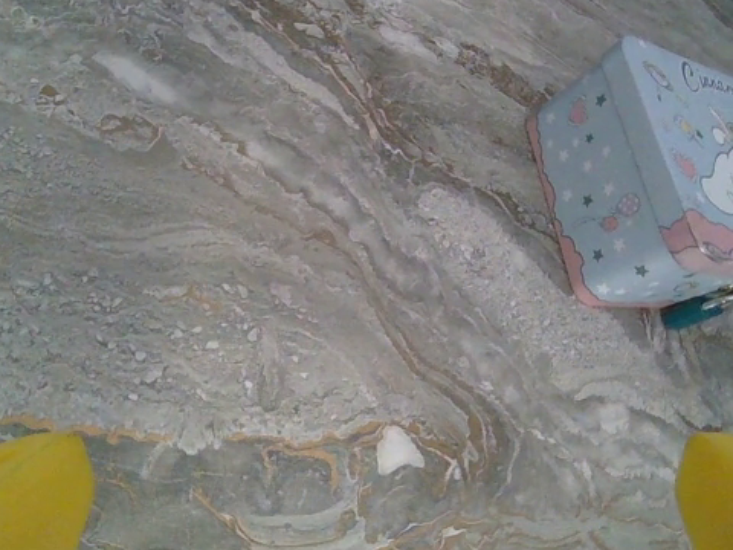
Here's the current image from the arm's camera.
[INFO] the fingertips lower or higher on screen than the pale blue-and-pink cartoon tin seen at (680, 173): lower
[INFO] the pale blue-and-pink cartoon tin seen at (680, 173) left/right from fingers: 14.2cm to the right
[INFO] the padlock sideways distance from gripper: 18.3cm to the right
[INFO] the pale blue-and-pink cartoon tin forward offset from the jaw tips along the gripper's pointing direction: 20.3cm
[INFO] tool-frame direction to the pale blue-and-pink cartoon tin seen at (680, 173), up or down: down
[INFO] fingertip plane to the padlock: 22.6cm
